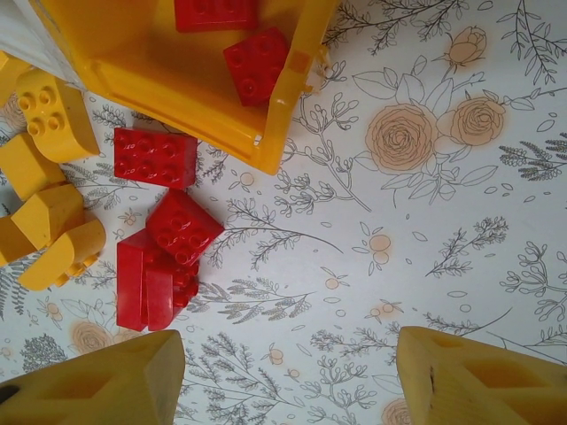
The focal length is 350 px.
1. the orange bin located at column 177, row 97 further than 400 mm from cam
no
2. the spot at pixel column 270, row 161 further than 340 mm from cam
no
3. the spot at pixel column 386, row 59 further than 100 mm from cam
yes
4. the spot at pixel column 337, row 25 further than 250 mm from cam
no
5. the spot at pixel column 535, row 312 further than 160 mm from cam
yes
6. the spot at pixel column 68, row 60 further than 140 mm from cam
yes
